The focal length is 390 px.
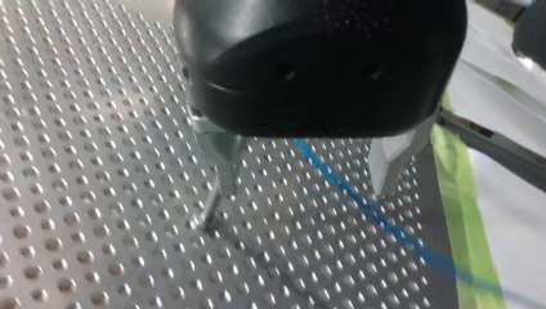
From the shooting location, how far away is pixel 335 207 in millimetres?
355

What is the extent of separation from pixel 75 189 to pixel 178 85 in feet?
0.493

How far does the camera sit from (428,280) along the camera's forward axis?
34.1cm

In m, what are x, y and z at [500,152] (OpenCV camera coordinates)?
(0.317, -0.020, 0.558)

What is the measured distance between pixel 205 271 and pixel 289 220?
85mm

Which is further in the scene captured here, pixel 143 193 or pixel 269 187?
pixel 269 187

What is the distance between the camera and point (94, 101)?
328 millimetres

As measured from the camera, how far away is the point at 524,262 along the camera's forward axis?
1.338ft

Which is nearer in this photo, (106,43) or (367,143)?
(106,43)

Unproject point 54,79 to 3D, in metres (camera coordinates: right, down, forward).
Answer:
(-0.185, -0.073, 0.326)

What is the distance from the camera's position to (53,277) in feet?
0.758

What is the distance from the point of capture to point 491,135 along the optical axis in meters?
0.579

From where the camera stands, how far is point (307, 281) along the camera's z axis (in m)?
0.294

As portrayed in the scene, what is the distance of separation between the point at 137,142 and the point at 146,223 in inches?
2.94

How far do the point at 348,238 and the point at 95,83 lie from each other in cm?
25.7

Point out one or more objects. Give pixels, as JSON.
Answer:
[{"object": "blue cable", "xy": [361, 200]}]

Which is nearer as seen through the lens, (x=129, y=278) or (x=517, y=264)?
(x=129, y=278)

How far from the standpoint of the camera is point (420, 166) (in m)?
0.447
